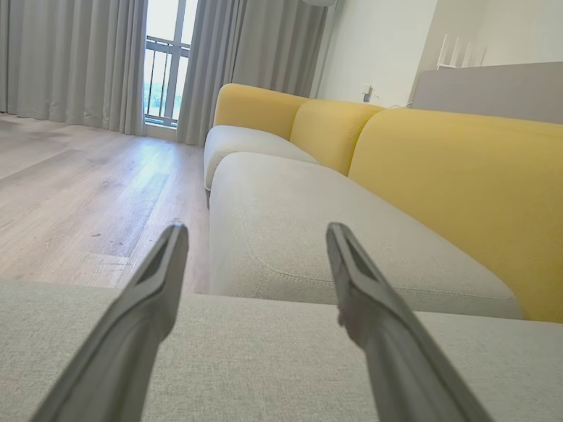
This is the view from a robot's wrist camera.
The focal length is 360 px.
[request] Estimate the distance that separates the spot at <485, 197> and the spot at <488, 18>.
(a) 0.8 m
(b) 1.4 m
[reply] b
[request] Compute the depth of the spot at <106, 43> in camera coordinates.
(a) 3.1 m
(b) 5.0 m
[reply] a
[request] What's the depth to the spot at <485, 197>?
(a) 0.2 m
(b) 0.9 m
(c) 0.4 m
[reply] b
